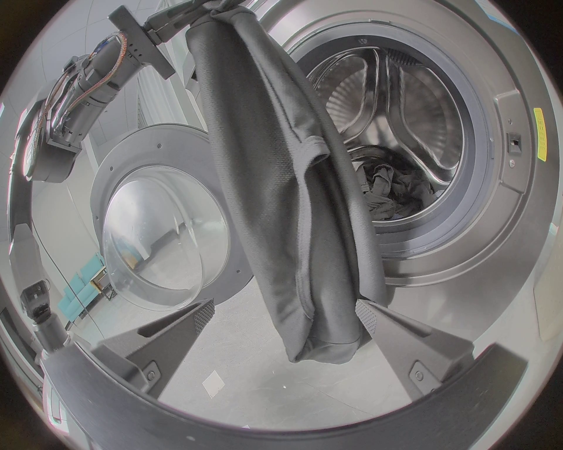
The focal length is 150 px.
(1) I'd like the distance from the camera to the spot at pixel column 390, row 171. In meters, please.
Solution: Close to 0.285 meters.
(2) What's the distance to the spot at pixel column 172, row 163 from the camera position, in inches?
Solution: I'd say 9.2 inches.
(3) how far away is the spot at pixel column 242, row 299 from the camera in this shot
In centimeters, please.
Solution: 67.1 centimeters from the camera.
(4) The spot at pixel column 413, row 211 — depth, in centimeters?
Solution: It's 28.2 centimeters away.
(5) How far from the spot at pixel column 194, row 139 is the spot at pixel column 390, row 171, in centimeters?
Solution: Estimated: 40.4 centimeters.
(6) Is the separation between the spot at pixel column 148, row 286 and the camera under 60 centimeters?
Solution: yes
